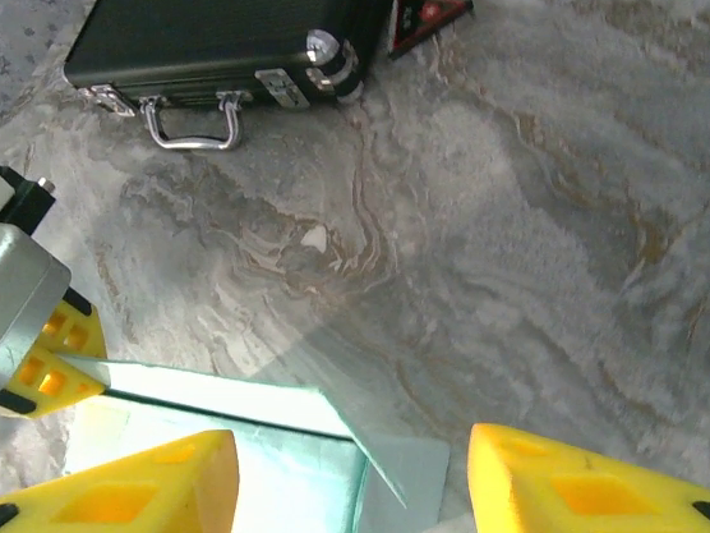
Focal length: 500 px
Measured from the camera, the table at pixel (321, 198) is 354 millimeters away.
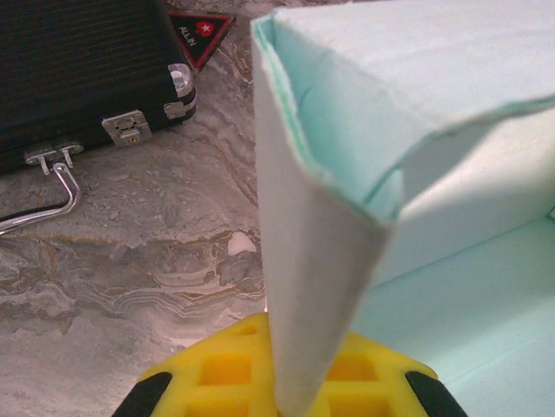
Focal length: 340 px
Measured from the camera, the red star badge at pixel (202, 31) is 294 millimeters away.
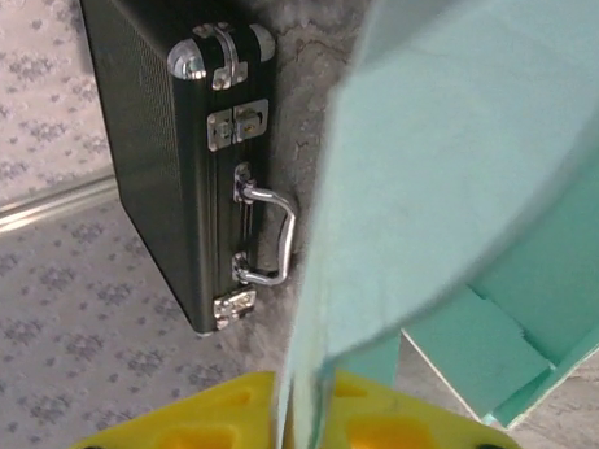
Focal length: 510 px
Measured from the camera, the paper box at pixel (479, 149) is 187 millimeters away.
